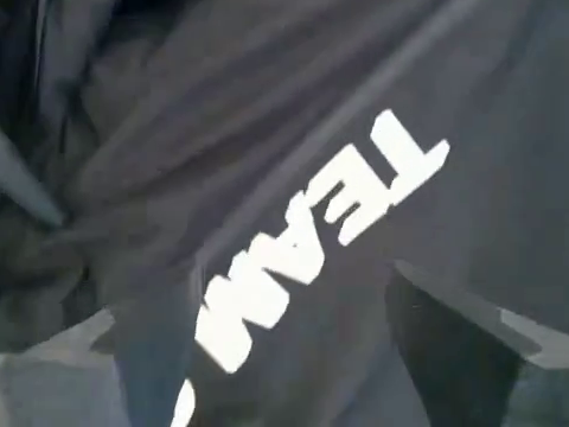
Q: What is the depth value of point column 117, row 180?
A: Roughly 168 millimeters.
Q: In this picture, how far from the camera is point column 173, row 209?
A: Roughly 175 millimeters.
Q: Range to point column 185, row 256?
A: Roughly 178 millimeters.
Q: What's the camera's distance to point column 21, row 287?
A: Roughly 155 millimeters.
Q: Nearer to camera: point column 5, row 286, or point column 321, row 147?
A: Point column 5, row 286.
Q: How far off is point column 63, row 39 from whoever took this picture?
A: Roughly 159 millimeters.
Q: What's the as-the-crow-flies distance from point column 321, row 147 to point column 21, row 287?
A: Roughly 153 millimeters.
